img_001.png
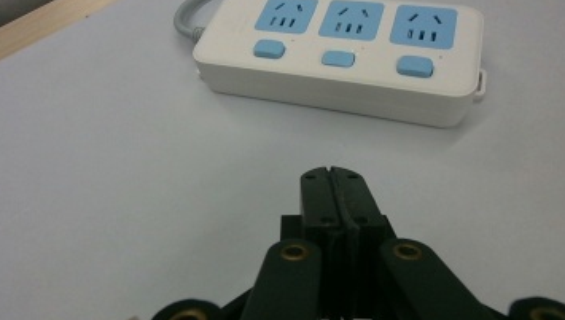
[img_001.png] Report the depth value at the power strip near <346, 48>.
Roughly 198 millimeters
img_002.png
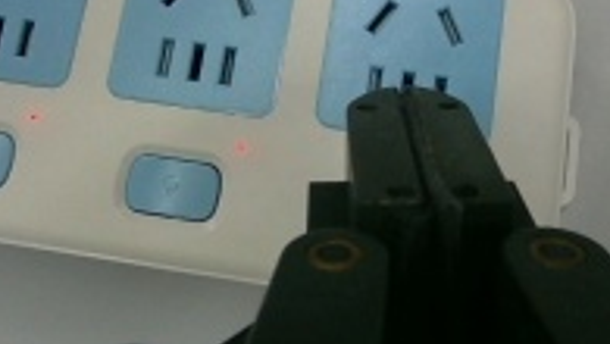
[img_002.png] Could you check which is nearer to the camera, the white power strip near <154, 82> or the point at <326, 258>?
The point at <326, 258>
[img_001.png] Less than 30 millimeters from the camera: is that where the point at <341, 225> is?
No
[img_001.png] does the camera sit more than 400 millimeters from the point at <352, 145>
No
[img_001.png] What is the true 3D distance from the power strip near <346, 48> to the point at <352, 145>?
Roughly 56 millimeters
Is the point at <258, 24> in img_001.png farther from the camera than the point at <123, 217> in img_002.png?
Yes
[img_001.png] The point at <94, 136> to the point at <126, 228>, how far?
Roughly 80 millimeters
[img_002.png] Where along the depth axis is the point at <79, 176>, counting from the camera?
Roughly 136 millimeters
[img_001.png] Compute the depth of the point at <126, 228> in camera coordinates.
Roughly 196 millimeters
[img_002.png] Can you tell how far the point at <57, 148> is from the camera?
Roughly 137 millimeters
